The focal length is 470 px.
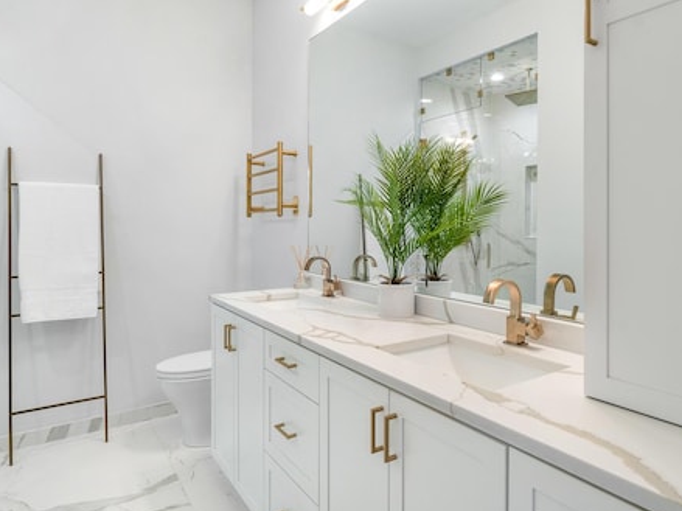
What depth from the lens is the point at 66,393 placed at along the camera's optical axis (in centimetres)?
269

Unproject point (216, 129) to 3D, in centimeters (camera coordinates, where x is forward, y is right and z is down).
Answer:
(301, -78, -81)

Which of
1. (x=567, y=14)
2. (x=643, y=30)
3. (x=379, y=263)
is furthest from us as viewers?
(x=379, y=263)

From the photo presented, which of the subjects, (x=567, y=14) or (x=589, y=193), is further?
(x=567, y=14)

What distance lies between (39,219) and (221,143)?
1.07 m

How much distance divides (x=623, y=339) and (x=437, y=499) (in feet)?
1.55

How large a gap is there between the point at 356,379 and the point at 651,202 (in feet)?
2.45

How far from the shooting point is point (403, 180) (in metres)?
1.73

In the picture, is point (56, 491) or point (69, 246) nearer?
point (56, 491)

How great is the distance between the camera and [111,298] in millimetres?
2790

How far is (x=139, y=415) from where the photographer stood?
286 centimetres

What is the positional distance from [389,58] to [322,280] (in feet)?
3.65

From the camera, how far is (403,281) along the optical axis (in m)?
1.77

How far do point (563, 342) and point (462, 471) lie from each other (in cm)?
54

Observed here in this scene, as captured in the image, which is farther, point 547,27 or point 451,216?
point 451,216

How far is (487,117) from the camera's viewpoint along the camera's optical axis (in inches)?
57.8

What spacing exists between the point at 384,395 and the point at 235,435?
1.12 metres

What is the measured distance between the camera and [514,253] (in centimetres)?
140

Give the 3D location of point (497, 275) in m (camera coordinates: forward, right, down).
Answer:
(1.47, 0.51, 0.06)

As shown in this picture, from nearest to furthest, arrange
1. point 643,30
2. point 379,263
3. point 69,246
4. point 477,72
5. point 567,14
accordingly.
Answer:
point 643,30, point 567,14, point 477,72, point 379,263, point 69,246

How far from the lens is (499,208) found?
4.72 feet

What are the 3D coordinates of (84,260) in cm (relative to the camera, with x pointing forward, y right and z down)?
(261, -135, 2)

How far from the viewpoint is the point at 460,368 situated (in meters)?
1.38
